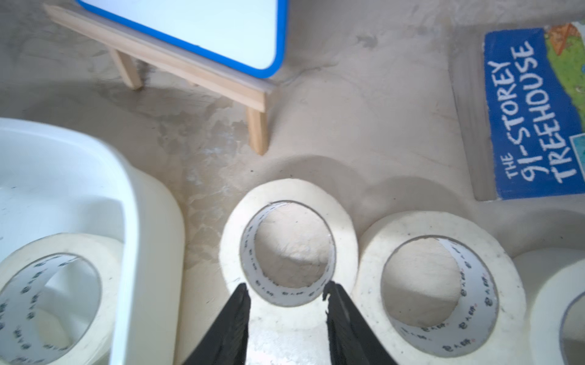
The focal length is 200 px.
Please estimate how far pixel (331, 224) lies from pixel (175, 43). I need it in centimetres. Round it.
18
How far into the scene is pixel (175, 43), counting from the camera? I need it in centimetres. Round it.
16
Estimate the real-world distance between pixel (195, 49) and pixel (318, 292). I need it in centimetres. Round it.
20
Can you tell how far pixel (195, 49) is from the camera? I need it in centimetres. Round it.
15
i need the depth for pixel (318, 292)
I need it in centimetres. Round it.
17
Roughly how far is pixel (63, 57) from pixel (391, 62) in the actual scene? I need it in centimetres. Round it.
43
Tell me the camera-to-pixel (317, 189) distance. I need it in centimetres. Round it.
18
